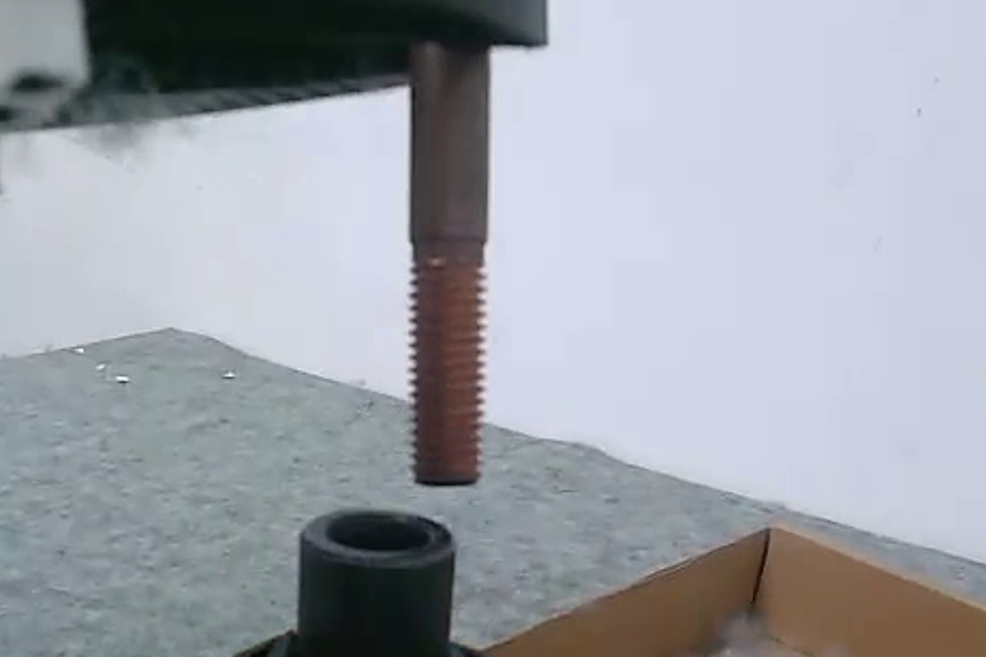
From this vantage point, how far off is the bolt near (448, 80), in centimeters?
About 10.6 centimeters.
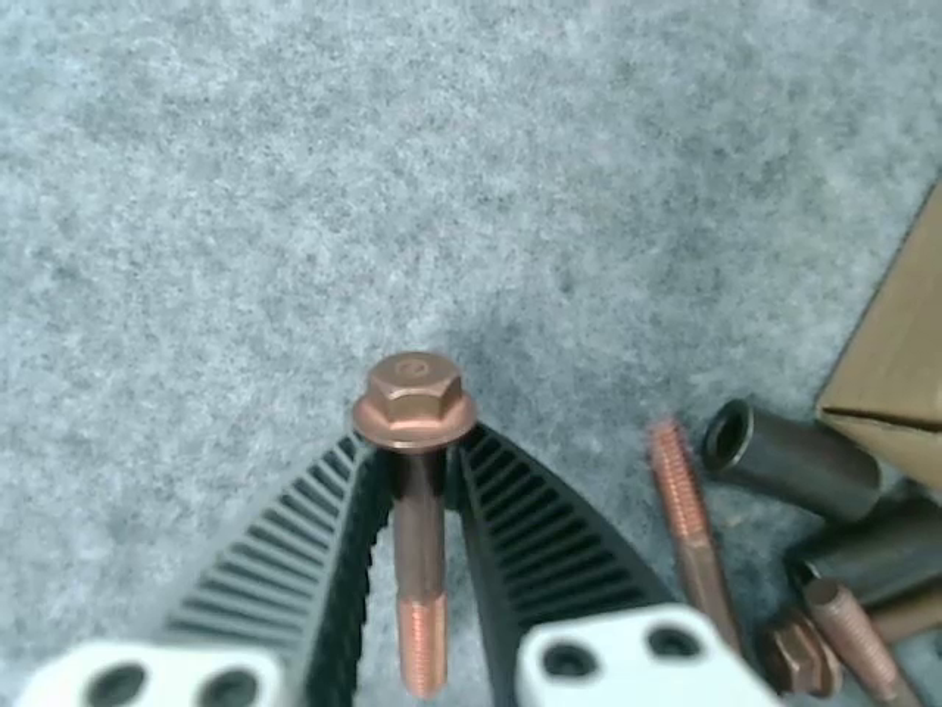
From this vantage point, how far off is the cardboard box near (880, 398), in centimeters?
About 14.8 centimeters.
